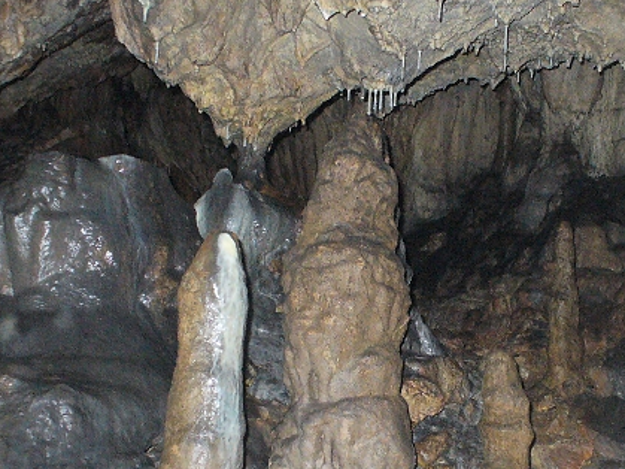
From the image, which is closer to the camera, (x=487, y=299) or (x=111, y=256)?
(x=111, y=256)

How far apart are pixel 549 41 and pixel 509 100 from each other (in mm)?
5185

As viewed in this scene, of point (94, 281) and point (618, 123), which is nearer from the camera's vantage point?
point (94, 281)

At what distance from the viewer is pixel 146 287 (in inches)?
359

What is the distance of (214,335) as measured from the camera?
19.6 ft

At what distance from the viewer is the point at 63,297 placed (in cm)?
832

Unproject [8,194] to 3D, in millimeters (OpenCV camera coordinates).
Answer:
(-2865, -358, 8763)

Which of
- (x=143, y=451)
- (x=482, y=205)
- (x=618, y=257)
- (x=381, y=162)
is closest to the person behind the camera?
(x=143, y=451)

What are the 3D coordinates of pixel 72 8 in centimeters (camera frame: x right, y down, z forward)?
(-279, -263, 1093)

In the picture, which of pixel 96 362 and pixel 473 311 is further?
pixel 473 311

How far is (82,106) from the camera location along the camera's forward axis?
17302mm

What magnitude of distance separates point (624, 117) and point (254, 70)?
6961 mm

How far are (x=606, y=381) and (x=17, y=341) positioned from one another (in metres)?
6.35

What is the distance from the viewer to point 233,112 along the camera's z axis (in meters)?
10.2

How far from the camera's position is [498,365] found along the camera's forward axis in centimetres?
704

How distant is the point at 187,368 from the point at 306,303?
86.1 inches

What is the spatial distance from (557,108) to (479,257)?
2917 millimetres

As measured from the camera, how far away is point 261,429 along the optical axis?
838cm

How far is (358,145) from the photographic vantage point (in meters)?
8.85

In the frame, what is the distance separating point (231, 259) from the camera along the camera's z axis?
6045mm

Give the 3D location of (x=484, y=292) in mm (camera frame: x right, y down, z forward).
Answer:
(2440, 813, 12304)

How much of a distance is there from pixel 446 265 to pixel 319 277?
602 centimetres

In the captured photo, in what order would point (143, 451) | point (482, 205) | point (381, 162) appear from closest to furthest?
point (143, 451) < point (381, 162) < point (482, 205)
